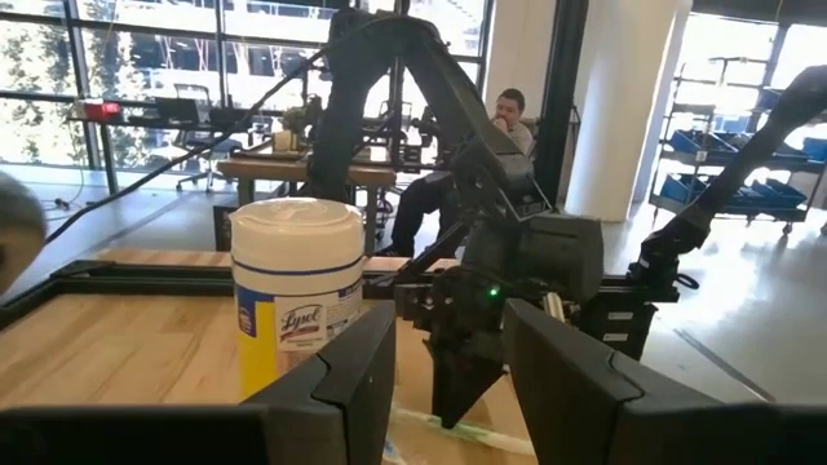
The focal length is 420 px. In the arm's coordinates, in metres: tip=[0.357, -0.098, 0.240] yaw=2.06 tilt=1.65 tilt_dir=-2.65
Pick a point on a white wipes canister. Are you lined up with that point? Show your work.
White wipes canister: pixel (297, 234)
Going straight down, the gripper lands: below the image
Offset right in the image ≈ -0.093 m
Offset up in the image ≈ 0.195 m
Image right, in the arm's axes = (cos(yaw), sin(yaw)) = (cos(2.06), sin(2.06)) = (-0.470, 0.883)
Image up, in the arm's axes = (-sin(yaw), cos(yaw)) = (-0.883, -0.470)
Move = offset right × image right + offset up × image up = -0.093 × (-0.470, 0.883) + 0.195 × (-0.883, -0.470) = (-0.128, -0.174) m
Target = tip + move = (0.357, -0.098) + (-0.128, -0.174) = (0.229, -0.272) m
Length of the move = √((-0.128)² + (-0.174)²) = 0.216 m
Lined up (within 0.02 m)? 0.216 ≥ 0.02, so no
